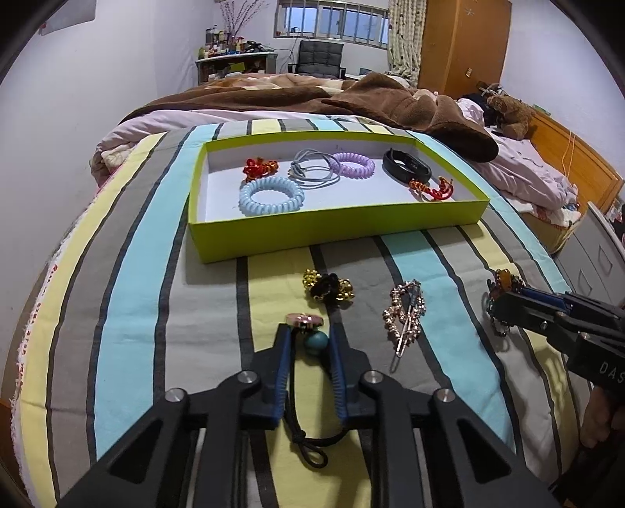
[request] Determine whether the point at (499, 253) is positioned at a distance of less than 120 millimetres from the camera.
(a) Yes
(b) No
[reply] b
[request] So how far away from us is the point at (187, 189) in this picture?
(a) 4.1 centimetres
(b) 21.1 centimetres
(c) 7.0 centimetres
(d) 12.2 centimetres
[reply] b
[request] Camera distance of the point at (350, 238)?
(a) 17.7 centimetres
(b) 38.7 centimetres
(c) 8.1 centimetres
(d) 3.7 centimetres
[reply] a
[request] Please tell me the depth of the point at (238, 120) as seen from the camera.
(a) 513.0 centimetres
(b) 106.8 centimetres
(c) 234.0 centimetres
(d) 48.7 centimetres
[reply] d
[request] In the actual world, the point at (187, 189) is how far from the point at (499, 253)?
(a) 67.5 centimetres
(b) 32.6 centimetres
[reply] b
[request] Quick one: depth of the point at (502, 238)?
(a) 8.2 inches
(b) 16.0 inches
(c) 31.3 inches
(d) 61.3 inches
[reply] a
